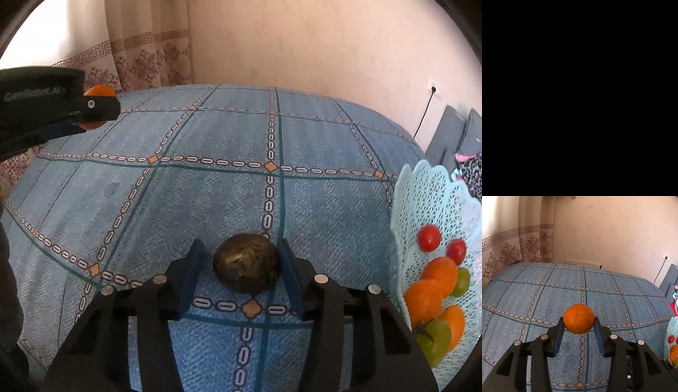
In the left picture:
[request] Jaw opening for the dark brownish-green round fruit at x=246, y=265, in millimeters? A rough figure will do. Tell me briefly.
[reply] Something like 40 millimeters.
[request] What's the camera's distance to the dark brownish-green round fruit at x=246, y=265, in millimeters? A rough figure will do. Answer in a sentence.
[reply] The depth is 96 millimeters.
